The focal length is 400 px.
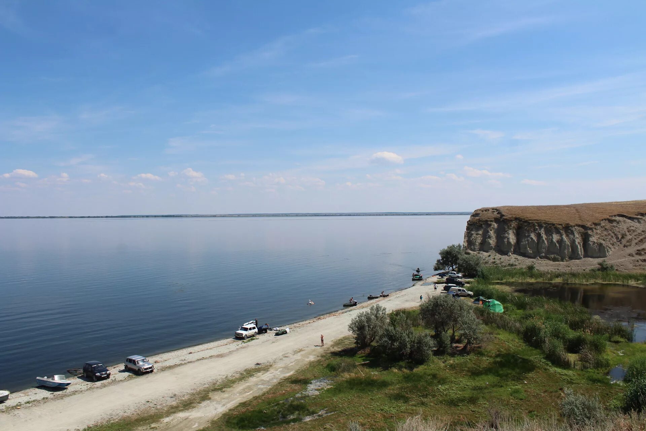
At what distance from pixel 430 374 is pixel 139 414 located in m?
22.1

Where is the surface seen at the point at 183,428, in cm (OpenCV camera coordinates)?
(-910, 1389, 2589)

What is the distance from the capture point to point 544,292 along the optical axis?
217 ft

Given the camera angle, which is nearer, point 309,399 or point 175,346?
point 309,399

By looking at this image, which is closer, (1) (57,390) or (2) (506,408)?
(2) (506,408)

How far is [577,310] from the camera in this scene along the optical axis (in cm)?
4806

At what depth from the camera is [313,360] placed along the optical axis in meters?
38.3

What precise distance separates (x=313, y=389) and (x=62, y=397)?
2111 centimetres

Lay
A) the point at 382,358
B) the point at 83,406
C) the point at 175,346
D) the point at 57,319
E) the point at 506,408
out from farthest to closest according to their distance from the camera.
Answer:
the point at 57,319 > the point at 175,346 > the point at 382,358 > the point at 83,406 > the point at 506,408

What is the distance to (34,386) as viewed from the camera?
36.5m

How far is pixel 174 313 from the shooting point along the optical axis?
6241cm

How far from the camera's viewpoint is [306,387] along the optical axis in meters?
31.1

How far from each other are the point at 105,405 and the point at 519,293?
59.1 meters

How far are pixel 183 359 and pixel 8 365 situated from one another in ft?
57.8

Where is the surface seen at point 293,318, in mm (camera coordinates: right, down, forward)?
(-4629, 15980, 61688)

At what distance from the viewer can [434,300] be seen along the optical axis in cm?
3975

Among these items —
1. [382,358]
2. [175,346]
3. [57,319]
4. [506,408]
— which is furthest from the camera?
[57,319]

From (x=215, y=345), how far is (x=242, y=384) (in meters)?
16.8

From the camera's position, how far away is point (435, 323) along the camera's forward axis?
39688 millimetres

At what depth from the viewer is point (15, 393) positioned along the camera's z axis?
3488 cm

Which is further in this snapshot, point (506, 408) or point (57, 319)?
point (57, 319)

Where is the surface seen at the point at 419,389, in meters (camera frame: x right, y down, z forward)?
(6.99, 12.65, 28.88)

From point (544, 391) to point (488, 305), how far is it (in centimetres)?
2485
